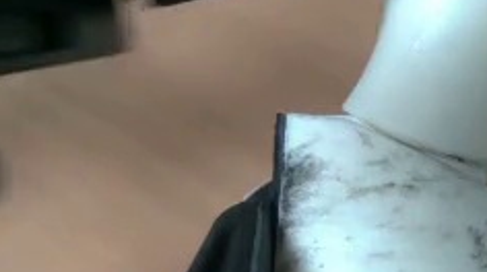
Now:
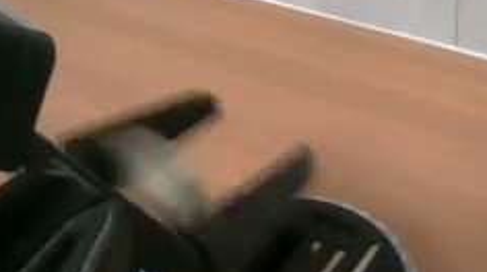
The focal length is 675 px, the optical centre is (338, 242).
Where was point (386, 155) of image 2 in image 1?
hidden
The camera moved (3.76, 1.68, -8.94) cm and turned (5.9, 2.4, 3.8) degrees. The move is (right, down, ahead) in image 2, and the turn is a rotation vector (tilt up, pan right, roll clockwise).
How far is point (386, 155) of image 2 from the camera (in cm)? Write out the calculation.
Same point in image 1: hidden, so can't triangulate
Depth by eye: about 70.5 cm
